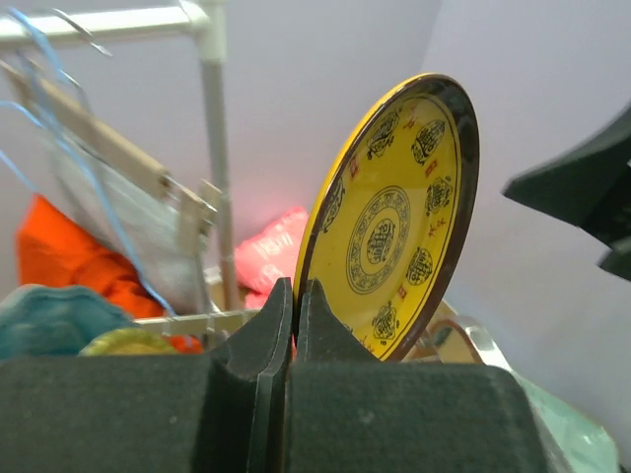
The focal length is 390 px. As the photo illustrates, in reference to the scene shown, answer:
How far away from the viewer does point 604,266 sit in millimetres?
184

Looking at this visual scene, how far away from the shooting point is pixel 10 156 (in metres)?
0.49

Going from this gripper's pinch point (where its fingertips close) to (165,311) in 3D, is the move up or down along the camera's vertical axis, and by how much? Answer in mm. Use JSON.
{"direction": "down", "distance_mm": 48}

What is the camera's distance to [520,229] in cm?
73.0

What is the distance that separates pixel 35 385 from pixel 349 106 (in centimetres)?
78.4

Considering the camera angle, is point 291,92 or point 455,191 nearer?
point 455,191

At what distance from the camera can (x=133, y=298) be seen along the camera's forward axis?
1.251ft

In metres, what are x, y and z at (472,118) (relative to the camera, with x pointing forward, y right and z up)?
(0.195, 0.079, 0.062)

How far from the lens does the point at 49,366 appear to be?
3.4 cm

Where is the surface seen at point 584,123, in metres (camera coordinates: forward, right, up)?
(0.587, 0.409, 0.181)

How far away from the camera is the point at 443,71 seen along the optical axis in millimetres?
761

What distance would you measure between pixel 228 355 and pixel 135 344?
199 millimetres

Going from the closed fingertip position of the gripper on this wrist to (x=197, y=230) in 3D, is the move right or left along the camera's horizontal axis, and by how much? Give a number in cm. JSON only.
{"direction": "left", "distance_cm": 8.0}

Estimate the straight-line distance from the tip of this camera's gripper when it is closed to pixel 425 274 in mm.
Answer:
115

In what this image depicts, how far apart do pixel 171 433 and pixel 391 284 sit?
0.20m

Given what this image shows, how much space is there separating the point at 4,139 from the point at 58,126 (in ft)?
0.75

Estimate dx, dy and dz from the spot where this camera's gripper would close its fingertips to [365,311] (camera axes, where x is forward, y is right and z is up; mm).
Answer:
(60, 32, -20)

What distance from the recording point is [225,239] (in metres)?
0.50

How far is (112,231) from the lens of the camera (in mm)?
374

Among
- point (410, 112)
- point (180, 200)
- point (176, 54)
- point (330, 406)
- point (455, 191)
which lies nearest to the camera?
point (330, 406)

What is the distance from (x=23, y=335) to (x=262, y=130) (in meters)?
0.56

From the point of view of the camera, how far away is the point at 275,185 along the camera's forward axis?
791 millimetres

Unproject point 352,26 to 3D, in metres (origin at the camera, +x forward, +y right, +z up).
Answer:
(0.644, 0.058, 0.362)

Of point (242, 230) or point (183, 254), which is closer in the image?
point (183, 254)

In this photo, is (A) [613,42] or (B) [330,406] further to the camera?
(A) [613,42]

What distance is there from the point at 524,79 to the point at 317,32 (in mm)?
352

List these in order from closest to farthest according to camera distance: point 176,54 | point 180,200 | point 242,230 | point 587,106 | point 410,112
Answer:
point 410,112
point 180,200
point 176,54
point 587,106
point 242,230
